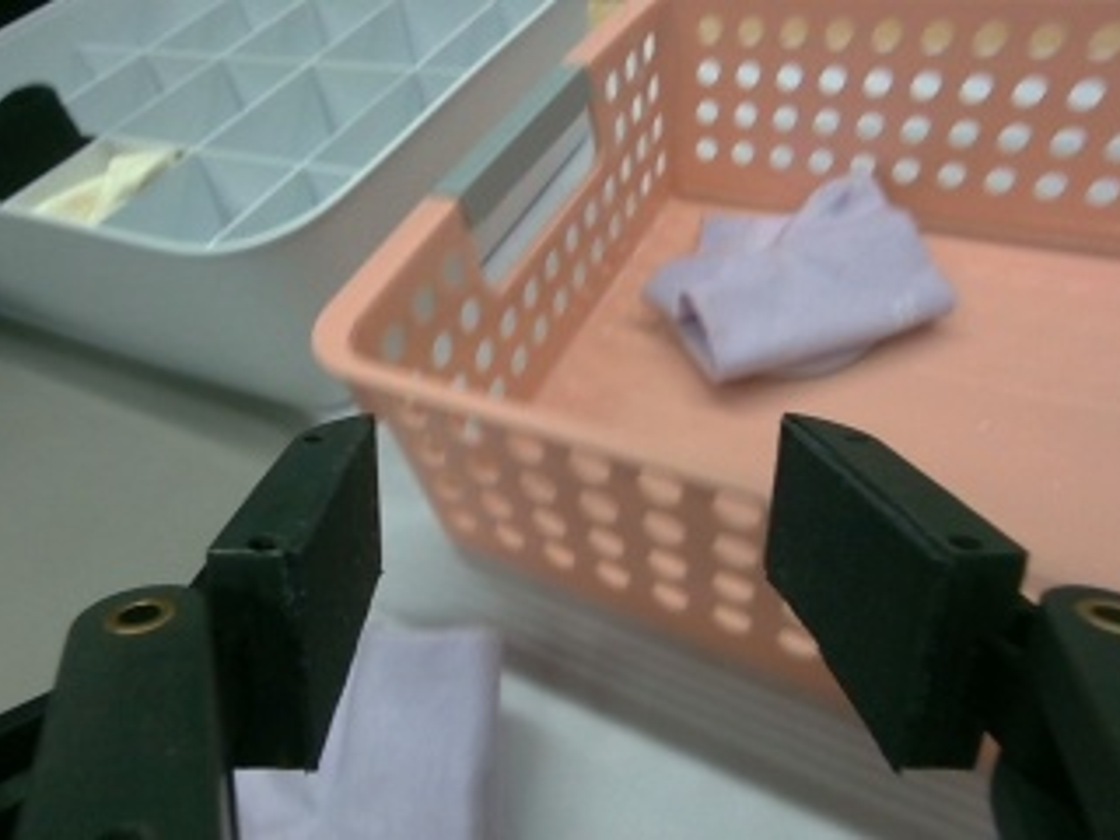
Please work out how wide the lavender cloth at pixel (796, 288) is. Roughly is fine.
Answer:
3 inches
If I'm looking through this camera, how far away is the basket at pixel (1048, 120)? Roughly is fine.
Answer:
9 inches
